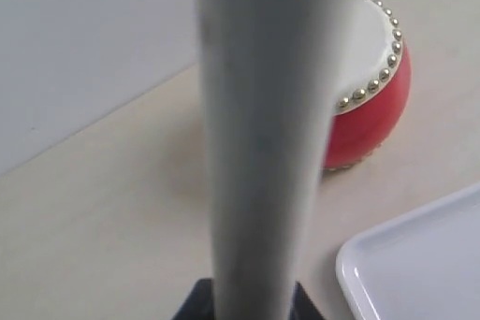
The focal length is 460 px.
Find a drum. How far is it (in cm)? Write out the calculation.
Location: (377, 73)
Opposite edges: (360, 160), (389, 9)
Apparent size = √((389 - 360)² + (160 - 9)²) = 154 px
Real size ≈ 12.0 cm
Distance from the camera = focal length × real size / apparent size = 460 × 12.0 / 154 = 35.8 cm
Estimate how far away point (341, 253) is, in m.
0.378
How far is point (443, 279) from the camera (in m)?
0.360
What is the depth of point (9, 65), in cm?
42.3
